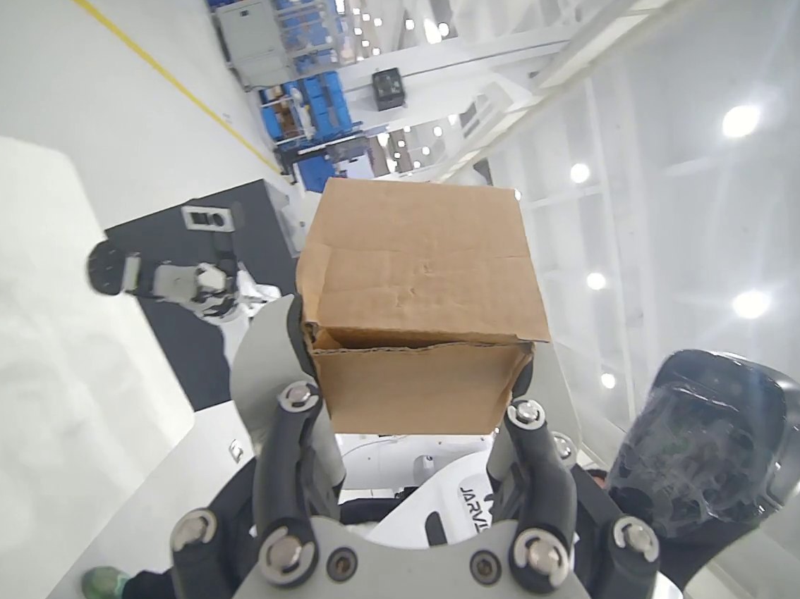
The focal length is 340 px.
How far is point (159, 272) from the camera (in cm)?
39.8
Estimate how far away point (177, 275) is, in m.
0.40
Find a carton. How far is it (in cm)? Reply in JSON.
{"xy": [425, 317], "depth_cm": 9.7}
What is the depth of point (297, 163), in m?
6.93
